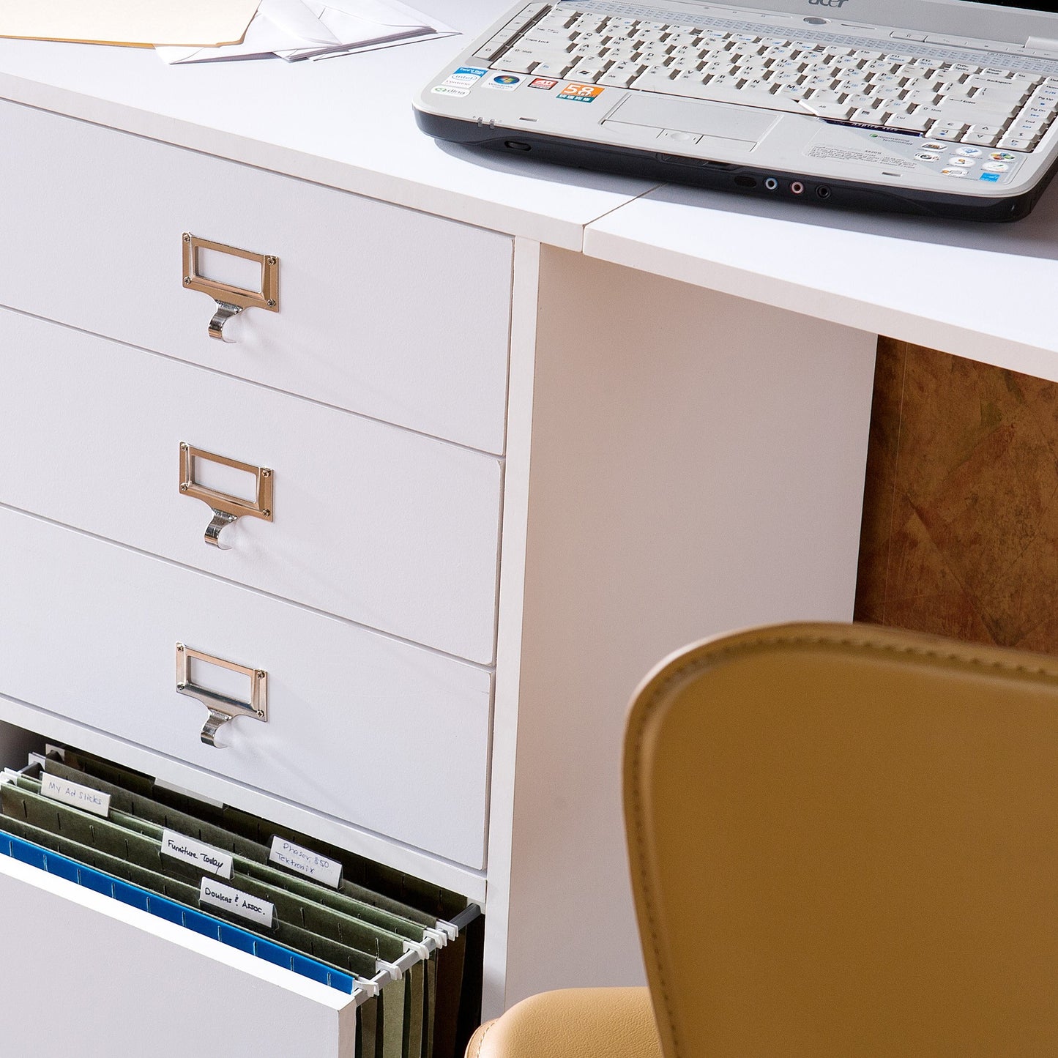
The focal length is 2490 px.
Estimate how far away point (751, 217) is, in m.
1.414
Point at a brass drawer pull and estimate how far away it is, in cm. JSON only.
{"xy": [226, 290], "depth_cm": 154.8}
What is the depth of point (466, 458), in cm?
150.2
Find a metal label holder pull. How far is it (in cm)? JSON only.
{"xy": [217, 699], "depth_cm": 166.4}
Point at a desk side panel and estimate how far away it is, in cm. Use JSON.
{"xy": [649, 560], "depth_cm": 161.3}
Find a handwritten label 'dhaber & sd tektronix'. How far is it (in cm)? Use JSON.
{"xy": [306, 862], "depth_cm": 169.4}
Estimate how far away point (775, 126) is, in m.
1.425
